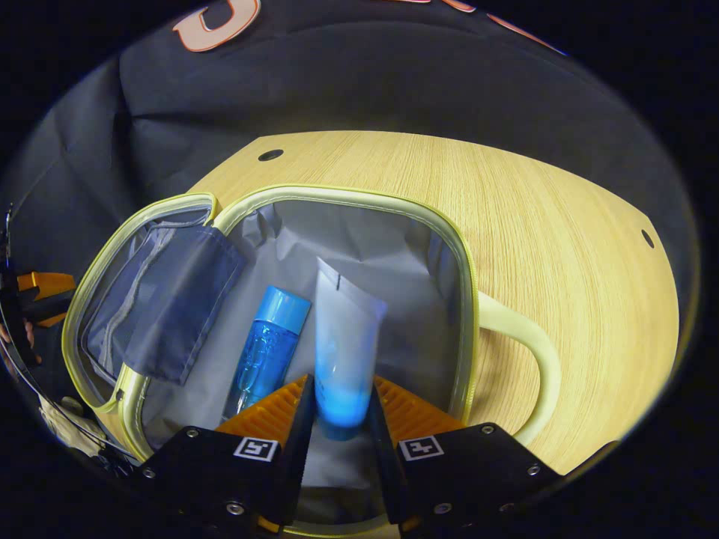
Operator: Would the surface at (236,198) be farther from the viewpoint than the open suitcase near (380,247)?
Robot: yes
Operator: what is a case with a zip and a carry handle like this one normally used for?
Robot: it's normally used for storing and carrying things, like toiletries when travelling.
Operator: Is the surface at (277,208) nearer the camera than the surface at (144,191) is?
Robot: yes
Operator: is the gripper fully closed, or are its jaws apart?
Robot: the jaws are apart, with a tube between them
Operator: Looking at this photo, what's the depth of the blue bottle near (269,344)?
Robot: 157 mm
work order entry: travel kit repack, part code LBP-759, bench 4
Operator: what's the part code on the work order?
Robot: LBP-759
Operator: For the surface at (366,167) and the surface at (369,243), whose distance to the camera is larger?
Robot: the surface at (366,167)
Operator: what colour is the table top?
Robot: it's a light wood colour, kind of pale tan.
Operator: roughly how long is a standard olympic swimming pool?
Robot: 50 metres
